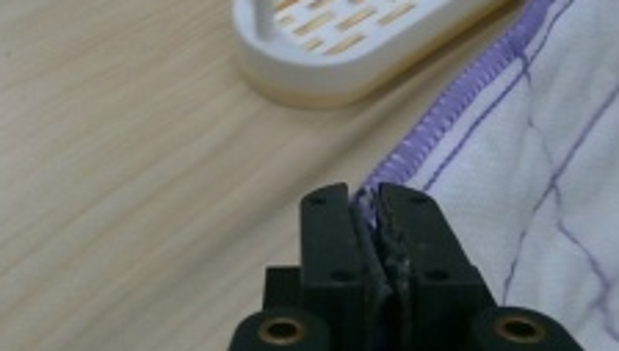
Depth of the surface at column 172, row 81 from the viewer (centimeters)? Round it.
25 cm.
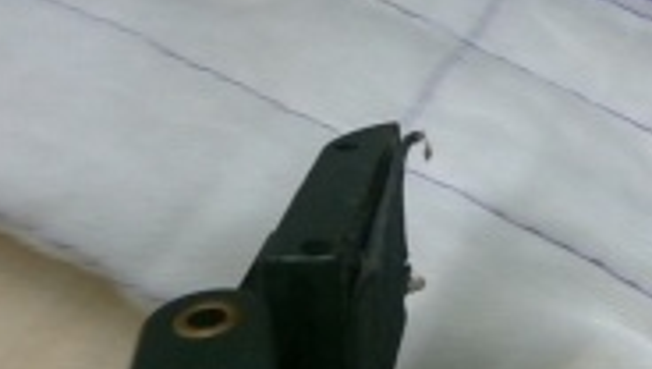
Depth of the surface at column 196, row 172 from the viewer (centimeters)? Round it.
16 cm.
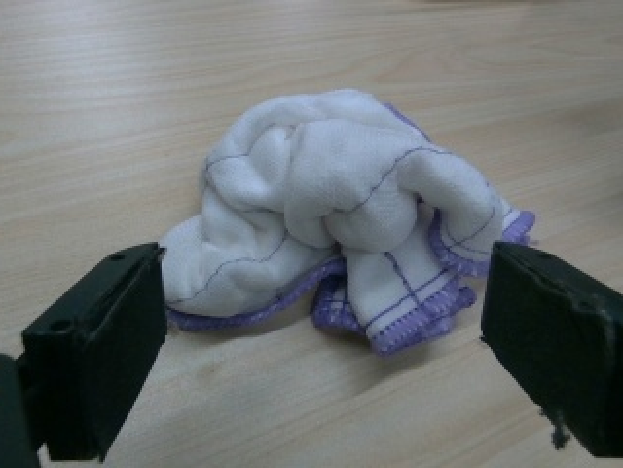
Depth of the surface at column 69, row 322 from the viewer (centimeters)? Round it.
6 cm.
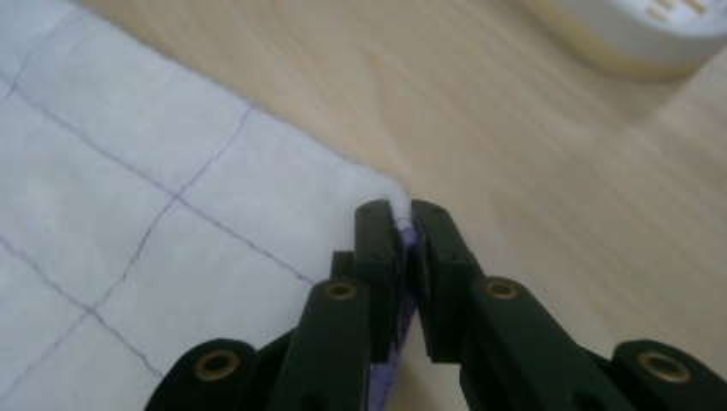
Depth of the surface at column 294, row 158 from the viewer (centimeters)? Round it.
13 cm.
